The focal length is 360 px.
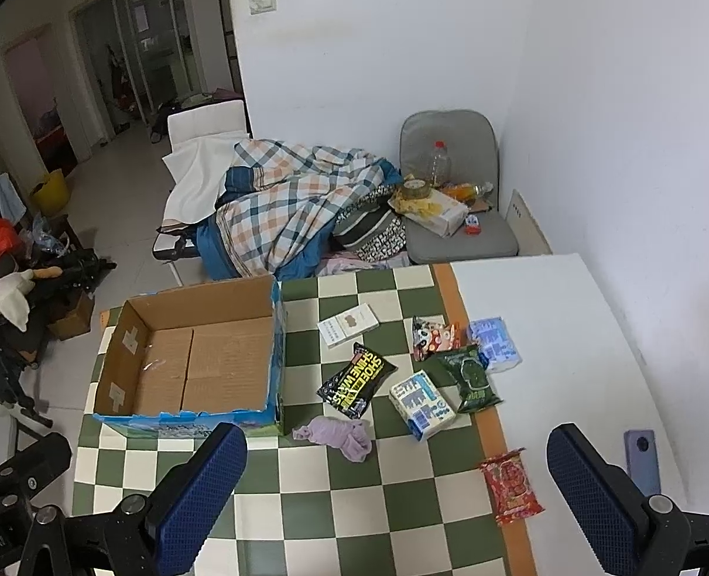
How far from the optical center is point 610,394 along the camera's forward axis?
0.522 metres

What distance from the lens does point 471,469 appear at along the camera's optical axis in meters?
0.474

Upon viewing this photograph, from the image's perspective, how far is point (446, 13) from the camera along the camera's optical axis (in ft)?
3.037

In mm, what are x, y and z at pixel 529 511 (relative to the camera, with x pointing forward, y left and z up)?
(403, -247, -321)

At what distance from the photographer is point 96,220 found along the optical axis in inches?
93.84

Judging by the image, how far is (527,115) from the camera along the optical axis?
3.324 ft

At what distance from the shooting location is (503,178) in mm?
1305

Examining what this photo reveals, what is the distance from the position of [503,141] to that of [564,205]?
1.685ft

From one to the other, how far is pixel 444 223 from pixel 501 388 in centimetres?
74.2

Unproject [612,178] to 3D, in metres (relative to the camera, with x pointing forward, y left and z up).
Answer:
(0.643, -0.573, 0.269)

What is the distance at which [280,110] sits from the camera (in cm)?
121.5

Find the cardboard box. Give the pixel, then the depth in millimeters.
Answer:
(124, 335), 598 millimeters

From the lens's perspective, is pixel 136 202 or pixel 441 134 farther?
pixel 136 202

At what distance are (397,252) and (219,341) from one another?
2.526 ft

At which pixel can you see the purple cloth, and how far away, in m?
(339, 436), 0.493 m

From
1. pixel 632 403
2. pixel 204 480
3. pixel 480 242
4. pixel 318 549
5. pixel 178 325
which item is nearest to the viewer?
pixel 204 480

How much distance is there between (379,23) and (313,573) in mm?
1420

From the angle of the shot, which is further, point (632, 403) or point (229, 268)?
point (229, 268)

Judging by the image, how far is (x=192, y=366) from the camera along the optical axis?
623 mm
